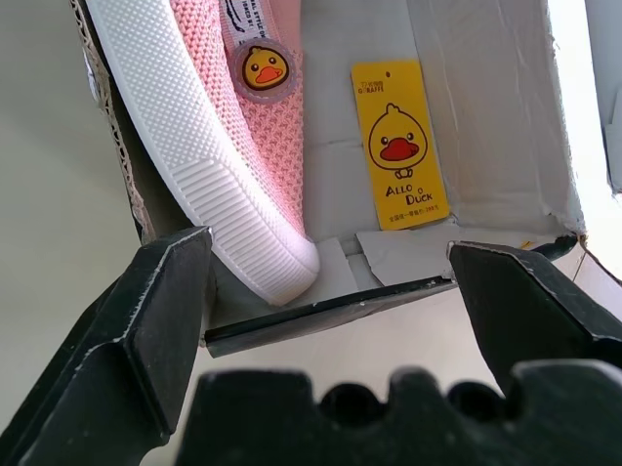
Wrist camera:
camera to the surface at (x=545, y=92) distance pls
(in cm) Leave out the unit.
12
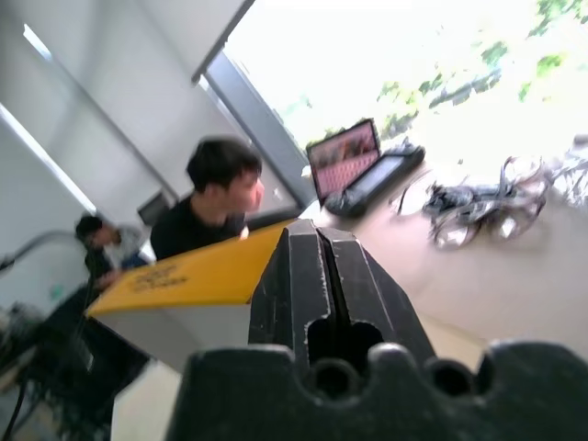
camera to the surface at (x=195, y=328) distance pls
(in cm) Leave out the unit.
19
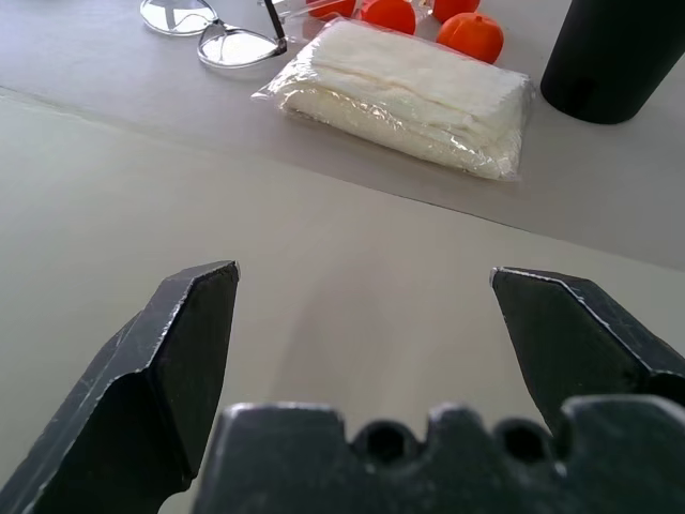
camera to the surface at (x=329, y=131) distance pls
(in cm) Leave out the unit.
23
